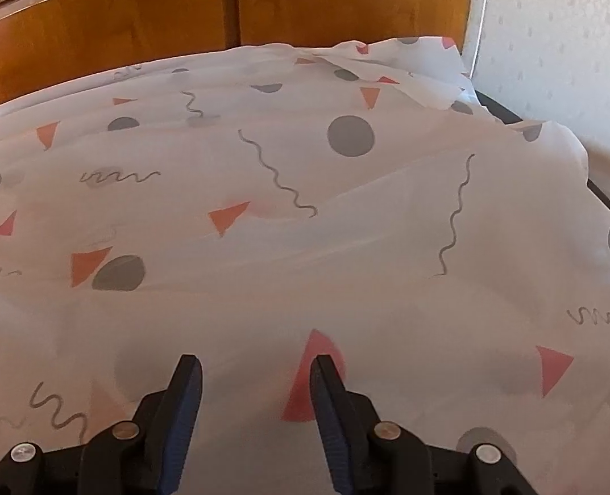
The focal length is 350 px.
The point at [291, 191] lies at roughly 0.206 m from the camera.
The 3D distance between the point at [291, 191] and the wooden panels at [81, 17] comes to 0.349 m.
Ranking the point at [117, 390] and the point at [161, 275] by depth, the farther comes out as the point at [161, 275].
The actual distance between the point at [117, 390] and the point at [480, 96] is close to 0.533 m.
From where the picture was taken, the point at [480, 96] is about 0.427 m away.
